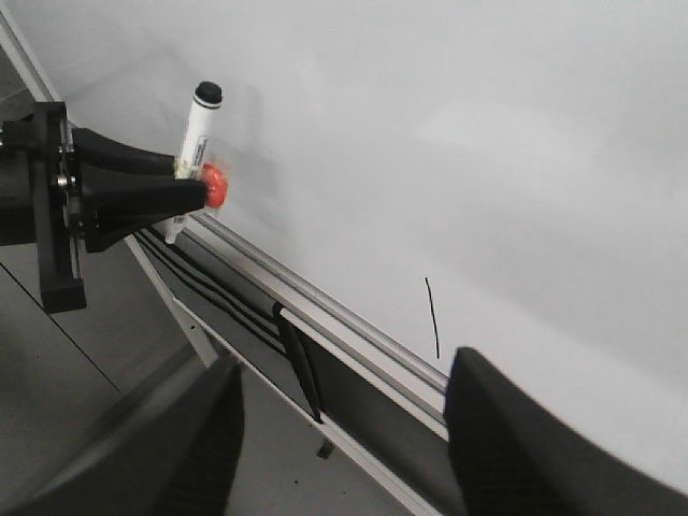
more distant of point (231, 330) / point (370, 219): point (231, 330)
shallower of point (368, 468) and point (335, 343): point (335, 343)
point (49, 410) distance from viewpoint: 44 in
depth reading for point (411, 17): 8 in
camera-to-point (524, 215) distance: 9 in
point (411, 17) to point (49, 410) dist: 47 in
